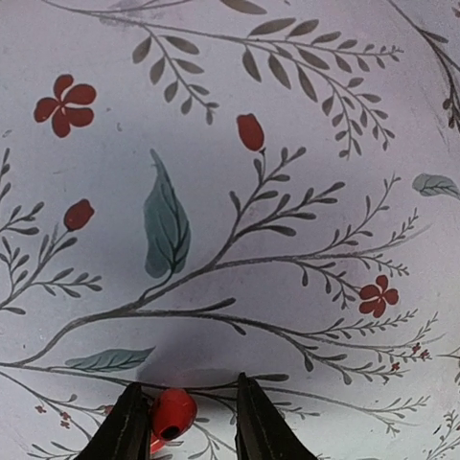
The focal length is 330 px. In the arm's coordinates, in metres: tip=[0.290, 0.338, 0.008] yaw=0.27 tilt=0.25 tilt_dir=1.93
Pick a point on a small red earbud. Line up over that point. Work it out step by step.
Small red earbud: at (173, 407)
Where the gripper would land: (191, 395)
Error right in the image ≈ -0.006 m
Error up in the image ≈ -0.002 m
Image right, in the arm's axes = (cos(yaw), sin(yaw)) = (cos(0.27), sin(0.27)) = (0.964, 0.267)
Image up, in the arm's axes = (-sin(yaw), cos(yaw)) = (-0.267, 0.964)
Move = error right * image right + error up * image up = -0.006 * (0.964, 0.267) + (-0.002) * (-0.267, 0.964) = (-0.005, -0.004) m
Target = tip + move = (0.290, 0.338) + (-0.005, -0.004) = (0.285, 0.334) m
Length of the move = sqrt((-0.005)^2 + (-0.004)^2) = 0.006 m
Lined up before moving (within 0.02 m)? 0.006 < 0.02, so yes
